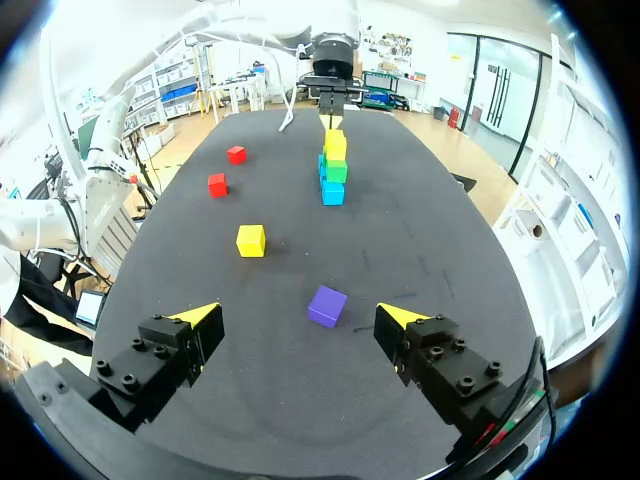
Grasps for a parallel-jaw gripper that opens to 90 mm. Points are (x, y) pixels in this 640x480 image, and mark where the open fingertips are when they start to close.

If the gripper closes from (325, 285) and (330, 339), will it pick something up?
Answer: Yes

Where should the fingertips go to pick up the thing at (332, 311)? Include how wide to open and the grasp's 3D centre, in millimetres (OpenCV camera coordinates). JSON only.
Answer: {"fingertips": [[305, 300], [349, 321]], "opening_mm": 52, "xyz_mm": [20, 82, 211]}

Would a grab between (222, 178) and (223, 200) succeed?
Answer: Yes

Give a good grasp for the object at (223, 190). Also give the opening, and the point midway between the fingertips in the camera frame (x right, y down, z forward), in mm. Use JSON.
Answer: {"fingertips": [[206, 191], [233, 186]], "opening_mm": 53, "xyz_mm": [-161, -81, 360]}

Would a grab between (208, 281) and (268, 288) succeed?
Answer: No

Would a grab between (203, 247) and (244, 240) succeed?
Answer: No

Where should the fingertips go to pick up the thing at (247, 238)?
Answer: [[234, 246], [273, 245]]

